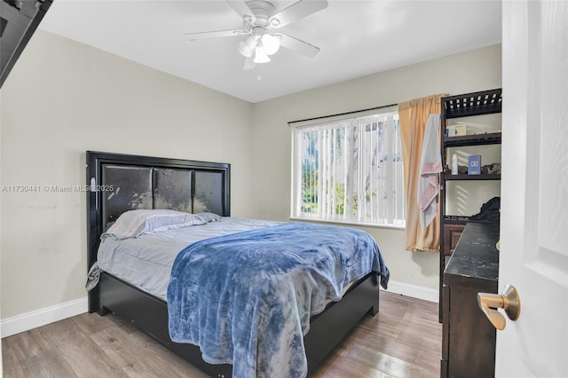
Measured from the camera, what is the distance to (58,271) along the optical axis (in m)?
2.51

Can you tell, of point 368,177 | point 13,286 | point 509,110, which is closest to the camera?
point 509,110

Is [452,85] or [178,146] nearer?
[452,85]

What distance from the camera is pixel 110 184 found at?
9.02 ft

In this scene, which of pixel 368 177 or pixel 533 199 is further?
pixel 368 177

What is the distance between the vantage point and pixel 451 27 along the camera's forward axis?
2359 millimetres

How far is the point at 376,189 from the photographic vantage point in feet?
11.0

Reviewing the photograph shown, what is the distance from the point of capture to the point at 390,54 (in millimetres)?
2840

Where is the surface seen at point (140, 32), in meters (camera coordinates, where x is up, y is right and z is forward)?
(1.46, -1.34, 2.47)

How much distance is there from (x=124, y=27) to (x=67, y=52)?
0.68 meters

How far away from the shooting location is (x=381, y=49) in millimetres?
2736

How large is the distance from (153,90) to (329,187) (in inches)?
101

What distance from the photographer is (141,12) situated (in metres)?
2.19

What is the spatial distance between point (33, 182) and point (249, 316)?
7.90 ft

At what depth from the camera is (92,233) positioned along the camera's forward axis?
265cm

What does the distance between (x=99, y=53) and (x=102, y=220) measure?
1732 millimetres

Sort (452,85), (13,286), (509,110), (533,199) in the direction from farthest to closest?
(452,85) → (13,286) → (509,110) → (533,199)

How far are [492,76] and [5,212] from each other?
181 inches

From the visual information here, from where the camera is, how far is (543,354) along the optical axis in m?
0.43

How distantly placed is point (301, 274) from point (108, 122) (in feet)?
8.71

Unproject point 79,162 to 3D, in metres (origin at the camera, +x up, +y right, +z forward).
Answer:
(0.26, -2.03, 2.63)

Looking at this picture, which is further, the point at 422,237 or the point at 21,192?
the point at 422,237

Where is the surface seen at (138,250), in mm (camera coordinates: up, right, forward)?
(-499, -1173, 2145)
